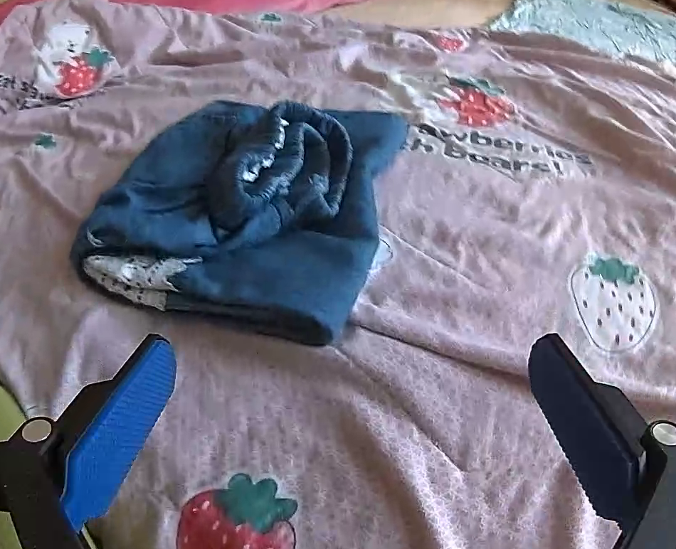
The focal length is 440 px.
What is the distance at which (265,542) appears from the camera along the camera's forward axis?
16.4cm

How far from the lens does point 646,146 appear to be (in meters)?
0.316

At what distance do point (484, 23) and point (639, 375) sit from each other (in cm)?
75.2

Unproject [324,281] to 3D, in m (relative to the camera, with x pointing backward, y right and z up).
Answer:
(-0.222, -0.007, -0.003)

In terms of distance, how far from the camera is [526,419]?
0.181 m

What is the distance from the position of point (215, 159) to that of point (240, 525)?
0.226m

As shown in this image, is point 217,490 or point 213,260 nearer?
point 217,490

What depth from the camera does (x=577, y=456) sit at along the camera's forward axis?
0.263ft

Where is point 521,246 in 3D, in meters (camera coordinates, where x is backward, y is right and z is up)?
(-0.258, 0.115, 0.016)

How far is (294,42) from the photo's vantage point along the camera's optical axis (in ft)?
1.758

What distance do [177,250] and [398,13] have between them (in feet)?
2.616

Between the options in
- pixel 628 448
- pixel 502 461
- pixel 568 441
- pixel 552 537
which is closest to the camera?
pixel 628 448

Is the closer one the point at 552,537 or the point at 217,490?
the point at 552,537

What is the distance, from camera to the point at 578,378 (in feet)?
0.280

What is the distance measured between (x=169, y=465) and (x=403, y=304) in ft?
0.486

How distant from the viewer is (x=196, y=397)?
0.704ft

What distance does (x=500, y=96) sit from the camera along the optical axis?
42.0cm
